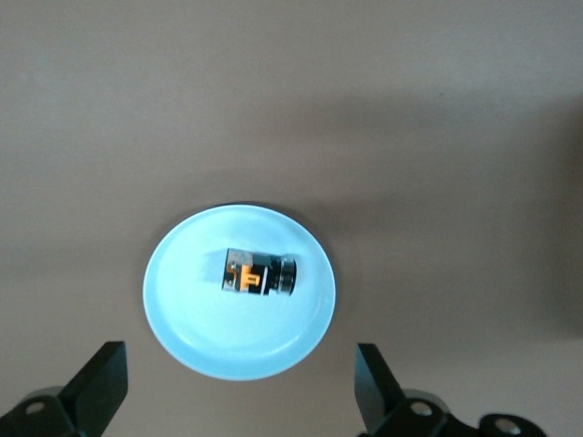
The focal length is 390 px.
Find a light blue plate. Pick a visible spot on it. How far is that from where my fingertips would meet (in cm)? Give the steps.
Where the fingertips would meet: pixel (240, 364), depth ≈ 16.4 cm
Light blue plate: pixel (229, 336), depth ≈ 40.2 cm
Forward = object depth − fingertip depth = 40.2 − 16.4 = 23.8 cm
Right of the fingertips ≈ -2.7 cm
Down from the fingertips ≈ 6.0 cm
Total distance = √(forward² + right² + down²) = √(23.8² + (-2.7)² + 6.0²) = 24.7 cm
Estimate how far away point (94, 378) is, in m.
0.122
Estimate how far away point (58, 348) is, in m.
0.404
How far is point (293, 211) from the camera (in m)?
0.372
